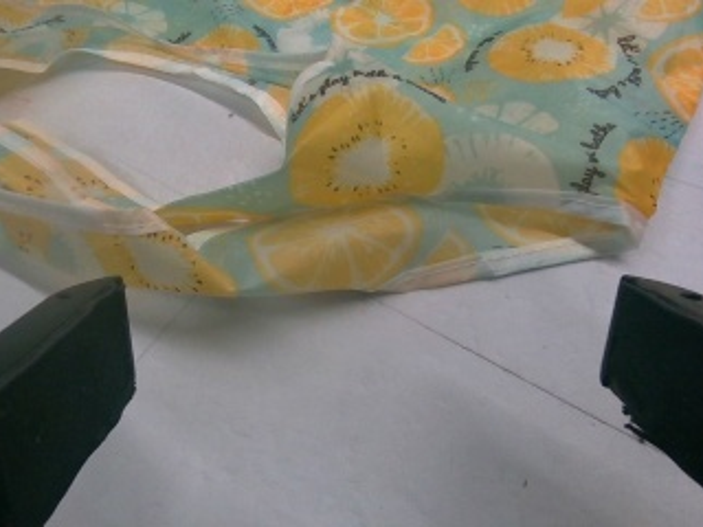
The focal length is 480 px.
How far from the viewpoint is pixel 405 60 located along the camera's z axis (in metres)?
0.216

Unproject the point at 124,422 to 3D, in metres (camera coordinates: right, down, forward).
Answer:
(-0.067, 0.047, 0.137)

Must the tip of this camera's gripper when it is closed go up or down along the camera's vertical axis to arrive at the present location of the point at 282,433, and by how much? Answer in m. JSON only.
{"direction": "down", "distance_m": 0.042}

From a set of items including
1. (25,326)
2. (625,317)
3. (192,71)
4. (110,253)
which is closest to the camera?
(25,326)

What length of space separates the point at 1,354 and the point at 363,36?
0.215 metres

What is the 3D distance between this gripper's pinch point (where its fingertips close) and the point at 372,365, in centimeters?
3.9

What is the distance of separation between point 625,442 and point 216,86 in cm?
20.4

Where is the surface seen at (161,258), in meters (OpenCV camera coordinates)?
(-0.050, -0.001, 0.123)

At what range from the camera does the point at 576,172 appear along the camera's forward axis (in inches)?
5.89

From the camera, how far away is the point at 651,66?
187 mm

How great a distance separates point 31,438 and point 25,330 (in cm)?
1.6

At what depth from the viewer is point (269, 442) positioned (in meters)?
0.133

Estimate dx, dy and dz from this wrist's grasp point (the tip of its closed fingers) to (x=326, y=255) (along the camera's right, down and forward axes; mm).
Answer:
(-9, -9, 24)

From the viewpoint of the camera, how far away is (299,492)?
12.5cm

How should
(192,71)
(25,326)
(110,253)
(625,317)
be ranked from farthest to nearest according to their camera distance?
1. (192,71)
2. (110,253)
3. (625,317)
4. (25,326)

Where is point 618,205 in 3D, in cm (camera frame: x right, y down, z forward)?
(8.1, -1.8, 14.9)

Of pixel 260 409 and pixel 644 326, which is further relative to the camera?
pixel 260 409

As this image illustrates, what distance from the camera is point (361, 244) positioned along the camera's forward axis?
141 mm

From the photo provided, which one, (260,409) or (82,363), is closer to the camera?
(82,363)

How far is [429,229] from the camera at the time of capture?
14.7 cm

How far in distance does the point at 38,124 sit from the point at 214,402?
170mm

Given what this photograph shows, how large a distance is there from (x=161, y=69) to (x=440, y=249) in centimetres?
17.2

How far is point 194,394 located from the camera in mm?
141

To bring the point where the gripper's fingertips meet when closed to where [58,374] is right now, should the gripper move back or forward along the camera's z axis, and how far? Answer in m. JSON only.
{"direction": "back", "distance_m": 0.049}

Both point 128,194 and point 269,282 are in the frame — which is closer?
point 269,282

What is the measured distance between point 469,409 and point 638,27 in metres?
0.173

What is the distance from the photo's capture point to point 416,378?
0.140 m
